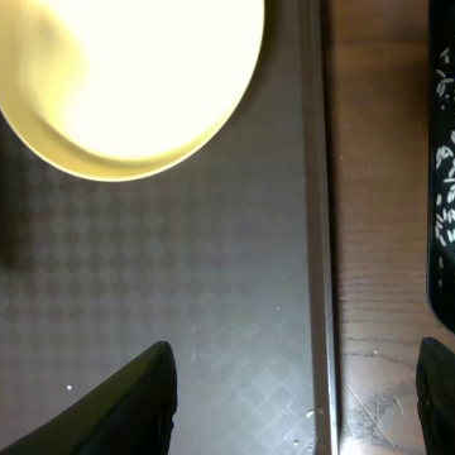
How far forward, along the gripper's axis, is the yellow plate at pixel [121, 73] from the tips of the jaws?
A. 0.11 metres
B. 0.36 metres
C. 0.20 metres
D. 0.06 metres
Answer: C.
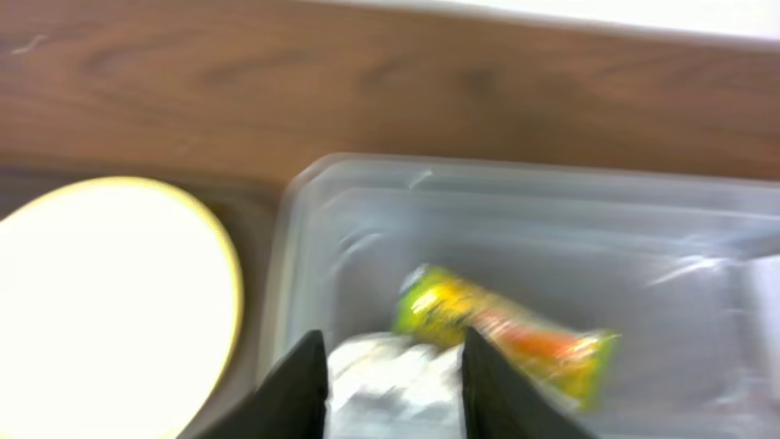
How far forward, along the gripper's axis, is the yellow plate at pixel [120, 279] from the tips of the jaws?
A. 0.26 metres
B. 0.16 metres
Answer: B.
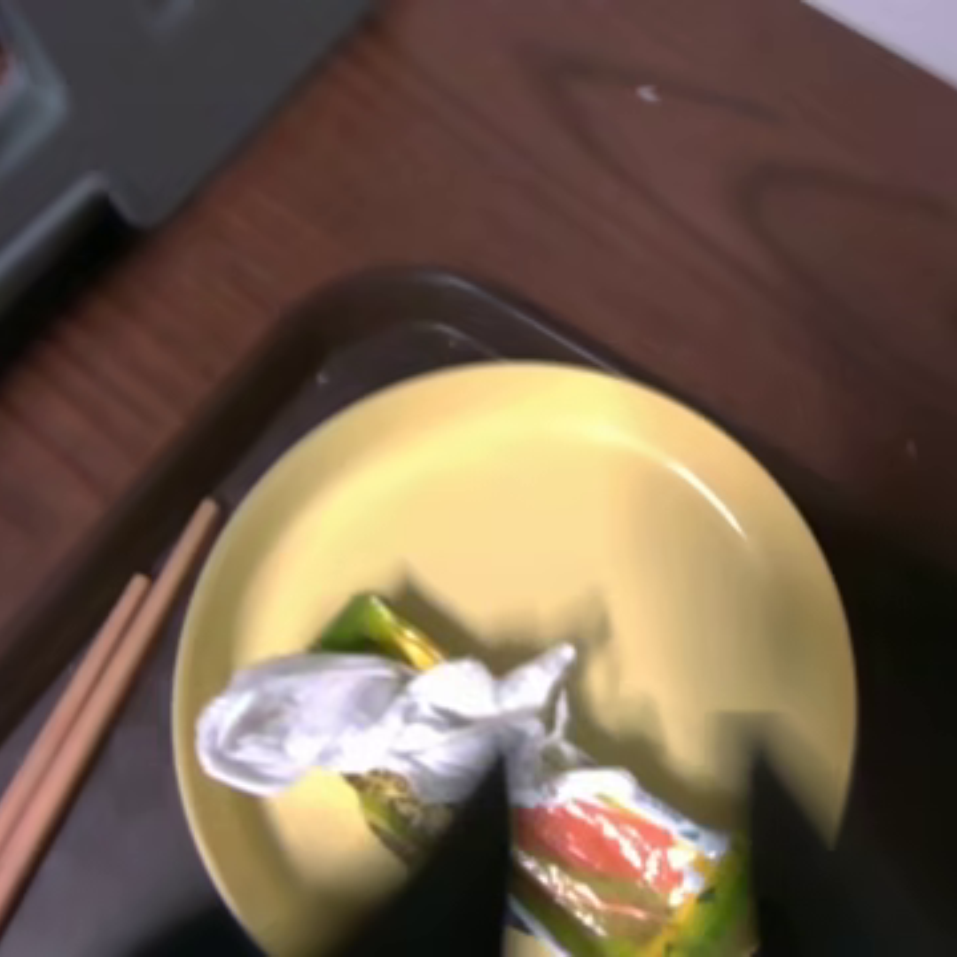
How far forward, along the gripper's axis, is the yellow plate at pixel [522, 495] from the tips of the jaws?
A. 0.10 metres
B. 0.29 metres
C. 0.06 metres
D. 0.17 metres
Answer: D.
